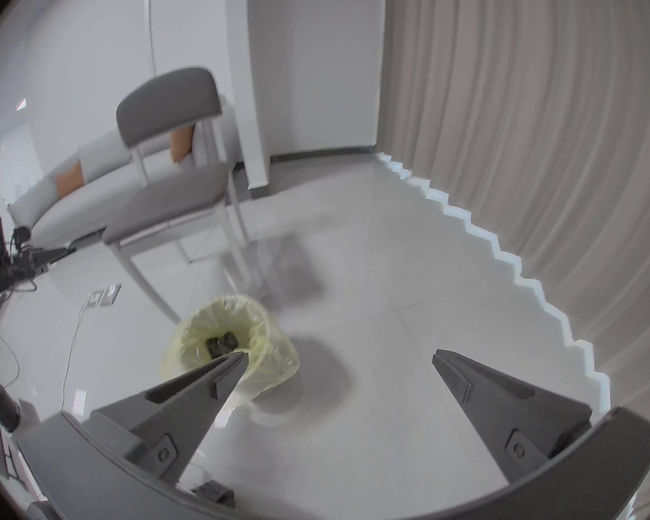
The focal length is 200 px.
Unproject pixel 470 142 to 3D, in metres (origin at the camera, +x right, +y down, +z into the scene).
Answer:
(0.793, -0.648, 0.844)

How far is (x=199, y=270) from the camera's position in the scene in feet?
2.92

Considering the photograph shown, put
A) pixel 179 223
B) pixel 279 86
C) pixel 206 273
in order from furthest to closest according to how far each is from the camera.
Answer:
1. pixel 279 86
2. pixel 206 273
3. pixel 179 223

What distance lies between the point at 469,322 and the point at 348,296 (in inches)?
18.64

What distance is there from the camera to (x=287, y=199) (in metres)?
1.31

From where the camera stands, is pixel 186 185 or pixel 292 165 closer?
pixel 186 185

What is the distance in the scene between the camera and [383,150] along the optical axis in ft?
6.04

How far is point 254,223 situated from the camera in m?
1.13

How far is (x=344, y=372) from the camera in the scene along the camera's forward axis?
0.56 m

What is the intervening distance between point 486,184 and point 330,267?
931 millimetres

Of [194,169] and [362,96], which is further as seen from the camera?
[362,96]

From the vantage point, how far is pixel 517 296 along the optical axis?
667mm

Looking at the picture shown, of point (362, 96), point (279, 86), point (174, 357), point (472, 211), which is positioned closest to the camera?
point (174, 357)

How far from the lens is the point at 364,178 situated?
151.9cm

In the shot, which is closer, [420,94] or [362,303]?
[362,303]

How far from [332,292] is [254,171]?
969 mm

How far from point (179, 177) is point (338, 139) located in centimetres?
166.8

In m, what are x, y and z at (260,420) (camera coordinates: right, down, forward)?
(-0.184, 0.447, 0.466)

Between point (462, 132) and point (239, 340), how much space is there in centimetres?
150.1

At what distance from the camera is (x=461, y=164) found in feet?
3.12

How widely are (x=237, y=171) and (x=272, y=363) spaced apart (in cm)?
191.8

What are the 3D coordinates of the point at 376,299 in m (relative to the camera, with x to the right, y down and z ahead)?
(0.190, 0.149, 0.733)

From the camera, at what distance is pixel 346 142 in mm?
1858
